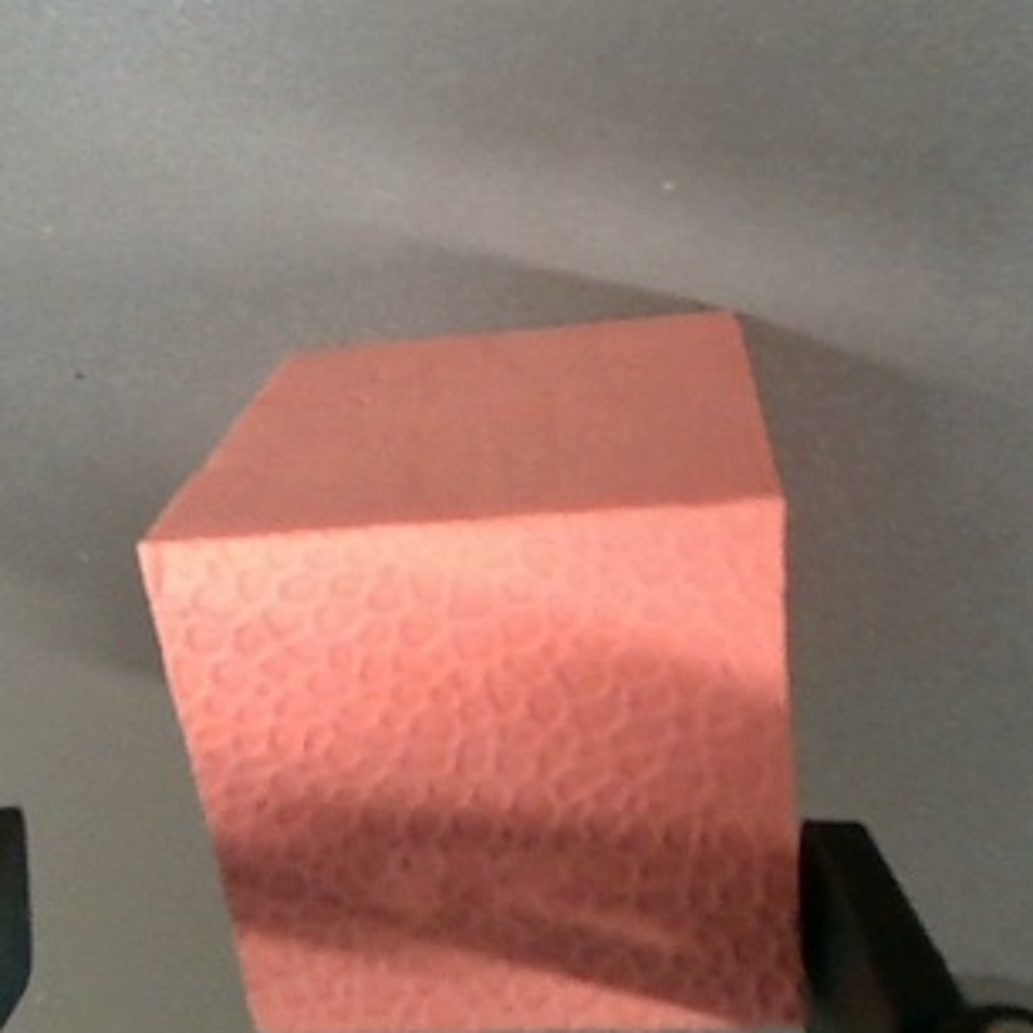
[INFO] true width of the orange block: 5.8 cm
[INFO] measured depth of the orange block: 11.9 cm
